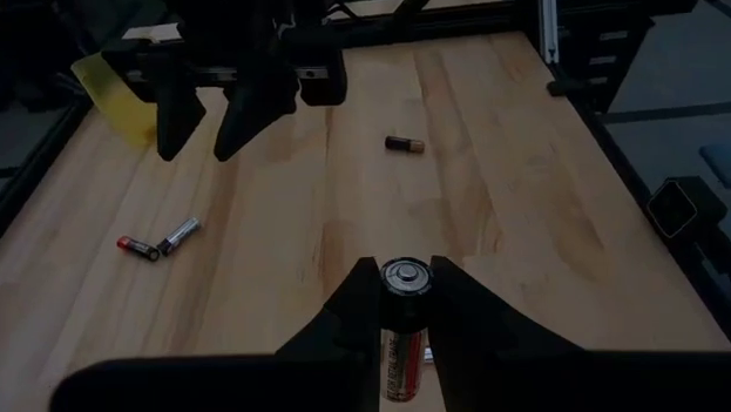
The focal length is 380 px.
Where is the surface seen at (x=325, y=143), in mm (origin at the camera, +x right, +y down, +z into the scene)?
(-52, -81, 500)

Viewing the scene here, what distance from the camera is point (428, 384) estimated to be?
300mm

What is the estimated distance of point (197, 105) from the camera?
318 millimetres

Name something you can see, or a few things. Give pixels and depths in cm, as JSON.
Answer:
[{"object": "battery", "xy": [405, 302], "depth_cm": 8.8}]

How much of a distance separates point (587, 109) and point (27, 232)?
0.71 m

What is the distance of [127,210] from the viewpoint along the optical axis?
460 millimetres

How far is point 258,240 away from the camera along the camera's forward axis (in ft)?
1.35

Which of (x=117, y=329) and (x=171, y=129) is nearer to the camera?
(x=171, y=129)

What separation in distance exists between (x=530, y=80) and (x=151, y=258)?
541 millimetres

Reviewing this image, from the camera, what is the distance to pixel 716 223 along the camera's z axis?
1.042 feet

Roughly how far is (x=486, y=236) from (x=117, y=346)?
36.5cm

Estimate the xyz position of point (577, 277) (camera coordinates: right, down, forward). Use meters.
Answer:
(0.196, 0.066, 0.344)

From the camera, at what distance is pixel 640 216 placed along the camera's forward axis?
1.244ft

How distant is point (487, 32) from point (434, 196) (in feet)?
1.24

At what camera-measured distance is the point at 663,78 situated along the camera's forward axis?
1834mm

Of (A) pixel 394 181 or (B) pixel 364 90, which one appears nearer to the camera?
(A) pixel 394 181

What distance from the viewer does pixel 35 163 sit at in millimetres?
515

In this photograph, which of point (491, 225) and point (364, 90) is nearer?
point (491, 225)
